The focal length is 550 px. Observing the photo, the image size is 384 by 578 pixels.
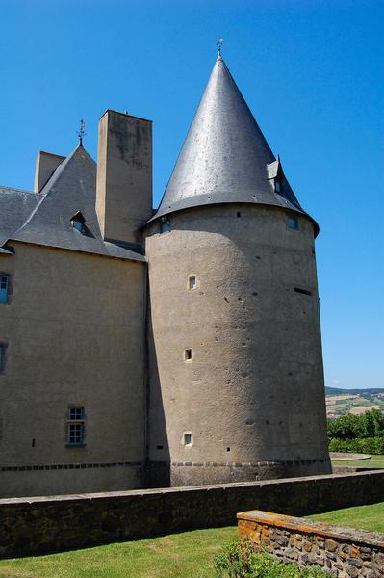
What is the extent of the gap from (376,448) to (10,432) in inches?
1209

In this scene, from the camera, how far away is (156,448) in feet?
63.3

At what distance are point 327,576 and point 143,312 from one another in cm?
1471

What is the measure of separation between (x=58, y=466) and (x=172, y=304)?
6713 mm

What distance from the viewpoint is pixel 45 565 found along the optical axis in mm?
9344

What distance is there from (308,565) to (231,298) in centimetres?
1147

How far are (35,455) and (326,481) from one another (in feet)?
30.0

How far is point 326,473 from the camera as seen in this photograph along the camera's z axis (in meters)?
19.0

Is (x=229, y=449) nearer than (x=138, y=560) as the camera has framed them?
No

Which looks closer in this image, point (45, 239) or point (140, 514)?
point (140, 514)

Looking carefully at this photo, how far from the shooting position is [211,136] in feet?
71.1

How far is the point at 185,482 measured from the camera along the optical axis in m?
18.0

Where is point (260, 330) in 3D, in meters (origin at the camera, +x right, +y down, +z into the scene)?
(2.34, 1.43, 18.67)

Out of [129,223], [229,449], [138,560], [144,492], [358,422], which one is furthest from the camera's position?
[358,422]

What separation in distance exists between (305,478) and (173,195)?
11487 mm

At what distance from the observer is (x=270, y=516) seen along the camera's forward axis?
29.1 feet

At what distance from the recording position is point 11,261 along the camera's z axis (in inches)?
731

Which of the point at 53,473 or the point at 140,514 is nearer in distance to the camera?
the point at 140,514

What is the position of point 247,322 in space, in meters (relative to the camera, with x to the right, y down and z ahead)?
(1.91, 1.13, 18.66)

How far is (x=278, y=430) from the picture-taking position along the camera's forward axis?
1806 centimetres

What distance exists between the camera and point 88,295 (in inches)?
778

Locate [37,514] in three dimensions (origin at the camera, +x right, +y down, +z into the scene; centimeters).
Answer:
(-291, 424, 1027)

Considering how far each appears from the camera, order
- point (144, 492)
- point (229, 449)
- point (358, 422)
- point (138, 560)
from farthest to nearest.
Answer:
point (358, 422)
point (229, 449)
point (144, 492)
point (138, 560)
